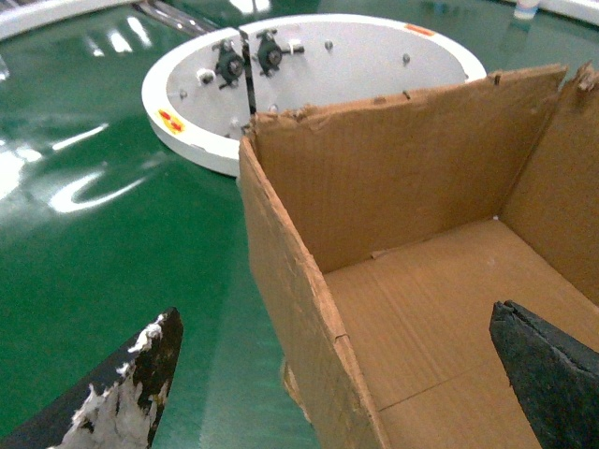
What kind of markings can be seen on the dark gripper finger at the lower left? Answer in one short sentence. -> It has irregular pale, silvery patches on its dark surface.
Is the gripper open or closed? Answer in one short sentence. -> The gripper is open.
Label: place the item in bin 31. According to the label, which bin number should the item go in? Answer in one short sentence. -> The item should go in bin 31.
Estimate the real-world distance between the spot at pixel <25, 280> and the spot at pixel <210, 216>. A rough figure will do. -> Approximately 214 millimeters.
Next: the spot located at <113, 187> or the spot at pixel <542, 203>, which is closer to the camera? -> The spot at pixel <542, 203>.
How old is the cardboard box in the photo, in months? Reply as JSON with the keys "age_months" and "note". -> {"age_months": null, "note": "The photo can't show how old the box is."}
